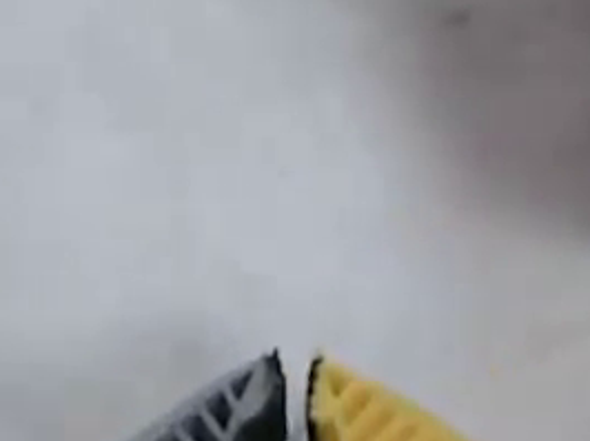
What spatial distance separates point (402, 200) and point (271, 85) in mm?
27

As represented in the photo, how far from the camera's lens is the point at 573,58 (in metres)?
0.149

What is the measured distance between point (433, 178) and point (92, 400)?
0.061m

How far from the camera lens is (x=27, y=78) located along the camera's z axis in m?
0.161

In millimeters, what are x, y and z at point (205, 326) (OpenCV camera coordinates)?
(-13, 16, 151)

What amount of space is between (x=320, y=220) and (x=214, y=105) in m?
0.025

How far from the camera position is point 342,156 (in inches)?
5.92

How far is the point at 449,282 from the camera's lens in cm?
14.6

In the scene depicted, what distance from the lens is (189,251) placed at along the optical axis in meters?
0.153

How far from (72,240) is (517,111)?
0.071 m

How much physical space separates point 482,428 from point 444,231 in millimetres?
29

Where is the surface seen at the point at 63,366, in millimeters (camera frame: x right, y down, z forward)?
(-35, 22, 153)

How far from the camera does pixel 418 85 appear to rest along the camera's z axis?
0.493ft

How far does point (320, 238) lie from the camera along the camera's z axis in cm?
15.1

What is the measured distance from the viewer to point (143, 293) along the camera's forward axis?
15.3 centimetres

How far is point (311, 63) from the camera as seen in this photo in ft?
0.502

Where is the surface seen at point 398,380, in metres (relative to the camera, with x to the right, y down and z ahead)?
(0.015, 0.024, 0.147)

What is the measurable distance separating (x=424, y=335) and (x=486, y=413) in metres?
0.015
